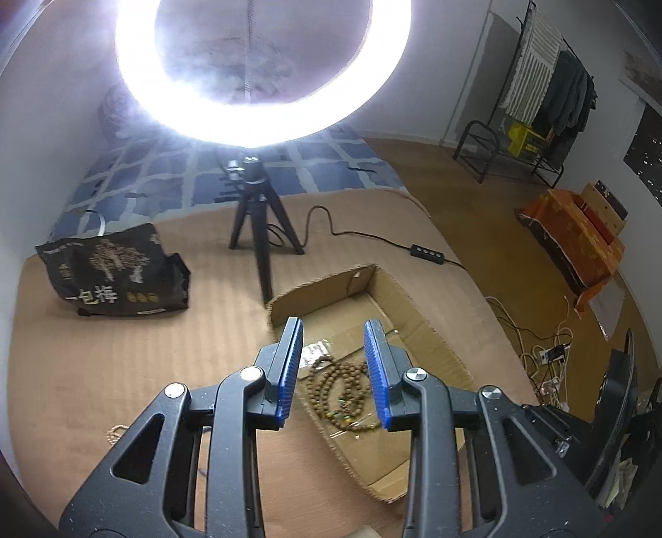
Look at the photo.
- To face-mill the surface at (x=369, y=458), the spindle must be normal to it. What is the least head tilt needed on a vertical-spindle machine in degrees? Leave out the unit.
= 2
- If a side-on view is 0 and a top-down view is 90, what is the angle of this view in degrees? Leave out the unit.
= 50
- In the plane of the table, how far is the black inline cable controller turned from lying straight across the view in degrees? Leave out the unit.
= 14
